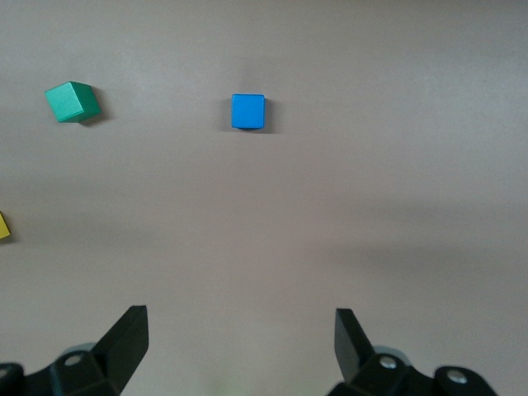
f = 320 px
The actual distance between the yellow cube seen at (4, 231) and the blue cube seen at (248, 106) is close to 51.6 centimeters.
The width of the blue cube seen at (248, 106) is 4.8 centimeters.
From the lens, the blue cube seen at (248, 106) is about 47.7 centimeters away.
